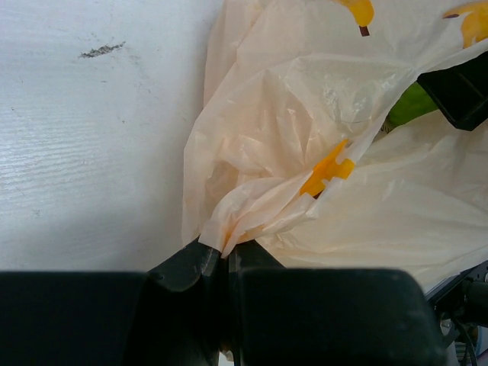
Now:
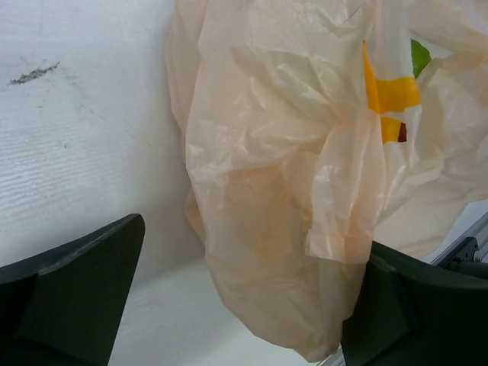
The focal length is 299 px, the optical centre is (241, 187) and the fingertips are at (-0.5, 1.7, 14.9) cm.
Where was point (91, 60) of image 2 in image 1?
[153, 43]
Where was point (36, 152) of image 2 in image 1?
[97, 123]
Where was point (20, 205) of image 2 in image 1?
[78, 173]
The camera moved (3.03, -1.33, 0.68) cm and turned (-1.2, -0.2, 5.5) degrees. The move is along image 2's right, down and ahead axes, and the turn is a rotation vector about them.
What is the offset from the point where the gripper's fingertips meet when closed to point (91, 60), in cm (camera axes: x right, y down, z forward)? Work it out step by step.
Same point in image 1: (153, 43)
Lens distortion: small
With the camera's turn undone = (153, 43) rotated by (1.2, 0.2, -5.5) degrees = (139, 45)
Shift in x = 139 − 91 = 48 px
Pixels from centre = 139 − 241 = -102 px
Depth = (focal length × move right − pixels from centre × move ahead) ÷ shift = (299 × 3.03 − (-102) × 0.68) ÷ 48 = (905.97 − (-69.36)) ÷ 48 = 975.33 ÷ 48 = 20.3 cm
Right of the camera = (x − centre x) × depth ÷ focal length = (91 − 241) × 20.3 ÷ 299 = -10.2 cm
Down from the camera = (y − centre y) × depth ÷ focal length = (60 − 187) × 20.3 ÷ 299 = -8.6 cm
Offset = (right, down, depth) − fingertips = (-10.2, -8.6, 20.3) − (-0.5, 1.7, 14.9) = (-9.7, -10.3, 5.4) cm
Between the fingers? no
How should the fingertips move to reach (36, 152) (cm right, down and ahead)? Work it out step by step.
Same point in image 1: (97, 123)
Lens distortion: small
With the camera's turn undone = (97, 123) rotated by (1.2, 0.2, -5.5) degrees = (92, 131)
Shift in x = 92 − 36 = 56 px
Pixels from centre = 92 − 241 = -149 px
Depth = (focal length × move right − pixels from centre × move ahead) ÷ shift = (299 × 3.03 − (-149) × 0.68) ÷ 56 = (905.97 − (-101.32)) ÷ 56 = 1007.29 ÷ 56 = 18.0 cm
Right of the camera ≈ -12.5 cm
Down from the camera ≈ -2.2 cm
Offset = (right, down, depth) − fingertips = (-12.5, -2.2, 18.0) − (-0.5, 1.7, 14.9) = (-12.0, -3.9, 3.1) cm
Between the fingers? no
